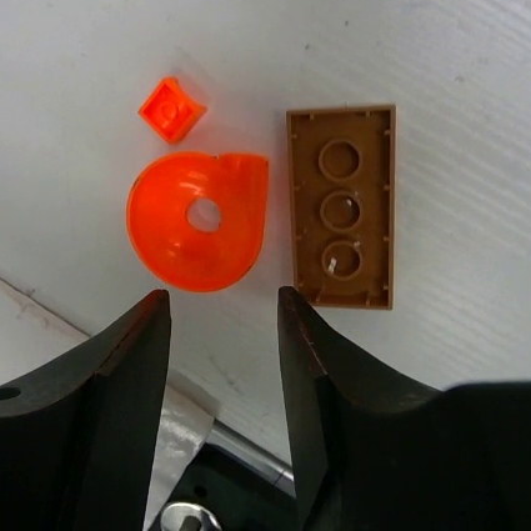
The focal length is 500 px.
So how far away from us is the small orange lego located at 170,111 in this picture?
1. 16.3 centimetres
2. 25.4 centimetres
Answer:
1
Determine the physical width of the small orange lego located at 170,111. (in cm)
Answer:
1.7 centimetres
